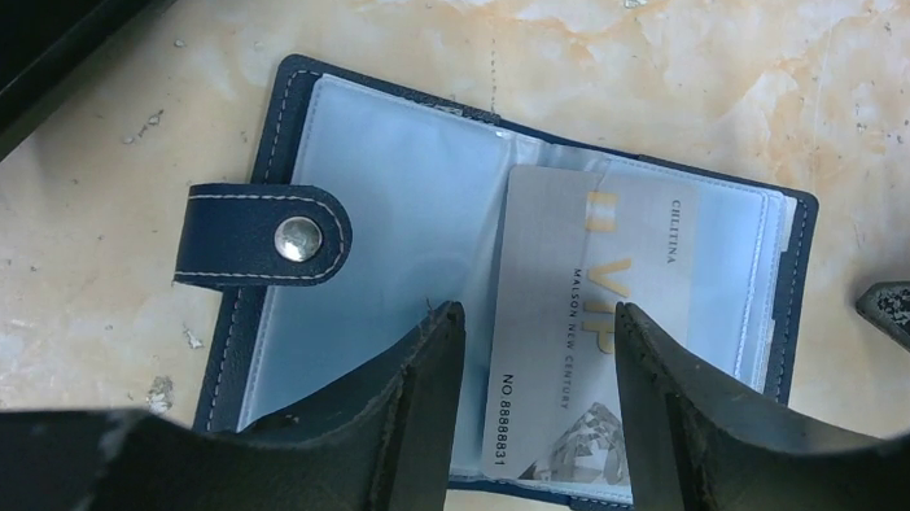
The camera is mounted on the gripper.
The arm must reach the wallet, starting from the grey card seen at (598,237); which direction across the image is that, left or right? left
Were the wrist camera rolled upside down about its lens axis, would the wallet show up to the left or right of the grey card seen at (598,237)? right
